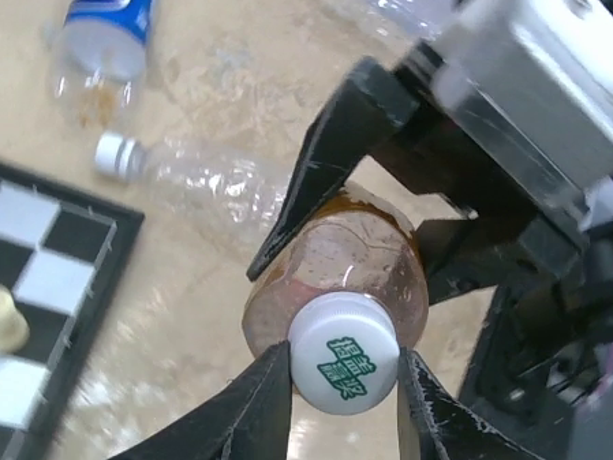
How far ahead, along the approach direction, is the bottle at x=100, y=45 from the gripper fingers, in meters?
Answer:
0.302 meters from the fingertips.
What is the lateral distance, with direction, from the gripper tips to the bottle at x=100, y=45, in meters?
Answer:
0.190 meters to the left, approximately.
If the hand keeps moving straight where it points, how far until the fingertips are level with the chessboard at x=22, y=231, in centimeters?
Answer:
Around 16.3 centimeters forward.
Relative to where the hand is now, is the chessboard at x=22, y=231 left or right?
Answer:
Left, as far as I can tell.
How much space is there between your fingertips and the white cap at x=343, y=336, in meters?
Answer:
Around 0.013 meters, I'd say.
